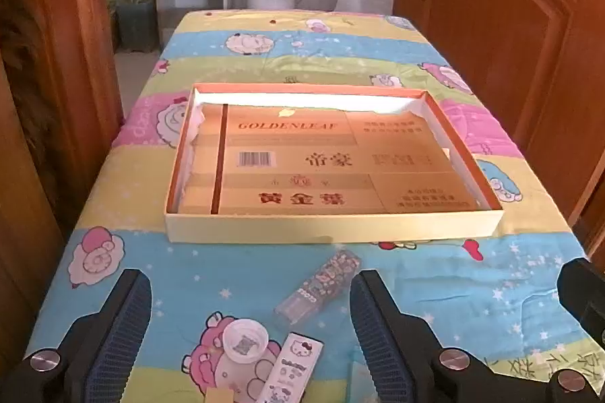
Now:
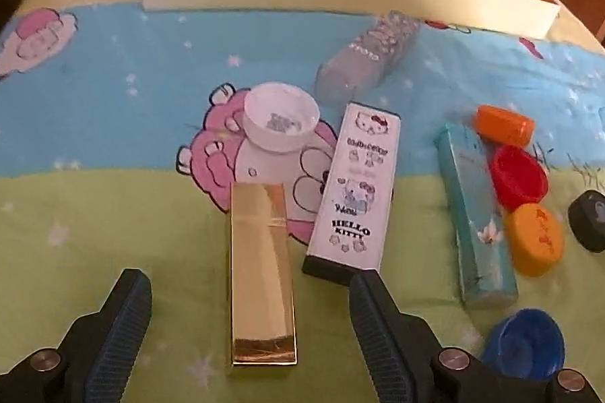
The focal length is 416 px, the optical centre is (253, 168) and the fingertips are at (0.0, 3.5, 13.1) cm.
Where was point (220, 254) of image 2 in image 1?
out of view
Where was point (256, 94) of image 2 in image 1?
[232, 326]
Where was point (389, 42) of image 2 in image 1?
[329, 284]
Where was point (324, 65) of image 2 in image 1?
[277, 308]
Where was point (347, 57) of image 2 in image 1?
[294, 301]
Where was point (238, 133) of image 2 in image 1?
[219, 349]
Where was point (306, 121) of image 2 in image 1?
[262, 345]
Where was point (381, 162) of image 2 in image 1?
[300, 375]
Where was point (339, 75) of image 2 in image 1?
[284, 316]
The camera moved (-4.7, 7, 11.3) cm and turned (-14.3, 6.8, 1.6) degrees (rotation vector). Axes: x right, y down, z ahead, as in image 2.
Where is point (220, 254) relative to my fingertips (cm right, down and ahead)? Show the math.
Same point in image 1: out of view, so can't triangulate
Depth by eye ≈ 13.6 cm
Right of the camera = (x − centre x) × depth ÷ focal length = (220 − 253) × 13.6 ÷ 416 = -1.1 cm
Down from the camera = (y − centre y) × depth ÷ focal length = (254 − 168) × 13.6 ÷ 416 = 2.8 cm
Offset = (right, down, depth) − fingertips = (-1.1, 2.8, 13.6) − (0.0, 3.5, 13.1) = (-1.1, -0.7, 0.5) cm
Would the fingertips close on that exact spot? maybe
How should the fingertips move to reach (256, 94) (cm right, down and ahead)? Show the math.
Same point in image 1: (232, 326)
Lens distortion: too large to triangulate
Depth by eye ≈ 16.9 cm
Right of the camera = (x − centre x) × depth ÷ focal length = (256 − 253) × 16.9 ÷ 416 = 0.1 cm
Down from the camera = (y − centre y) × depth ÷ focal length = (94 − 168) × 16.9 ÷ 416 = -3.0 cm
Offset = (right, down, depth) − fingertips = (0.1, -3.0, 16.9) − (0.0, 3.5, 13.1) = (0.1, -6.5, 3.8) cm
Would the fingertips close on that exact spot? no
